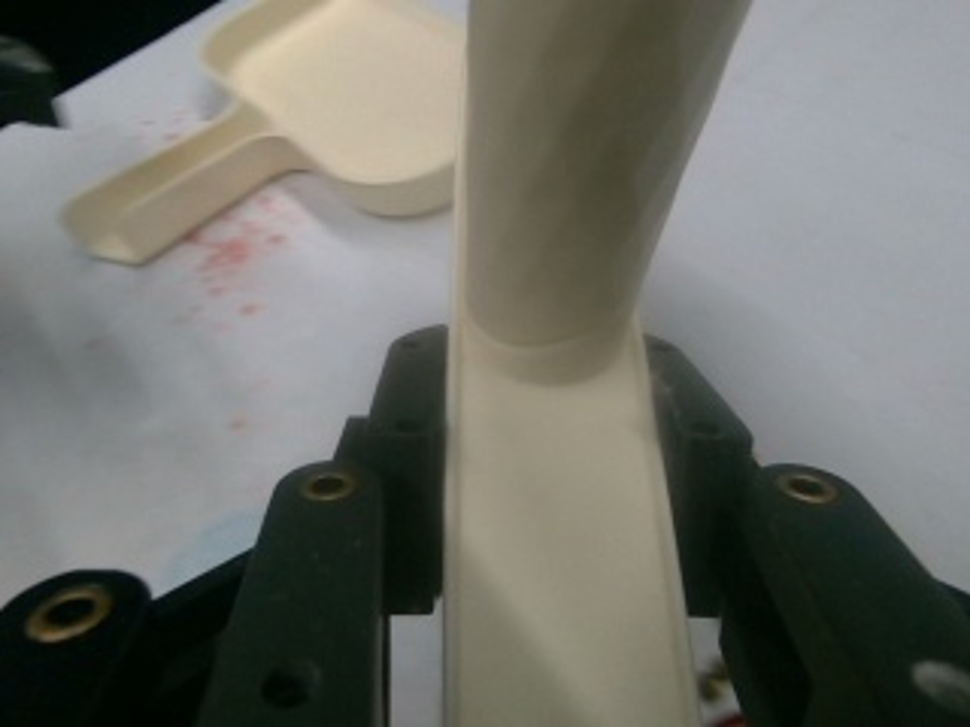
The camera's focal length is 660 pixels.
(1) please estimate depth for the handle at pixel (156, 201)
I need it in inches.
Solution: It's roughly 9.4in from the lens.
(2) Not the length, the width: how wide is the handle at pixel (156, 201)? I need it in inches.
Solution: It's about 1.2in across.
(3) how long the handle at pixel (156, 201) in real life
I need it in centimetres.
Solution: Probably 8.4cm.
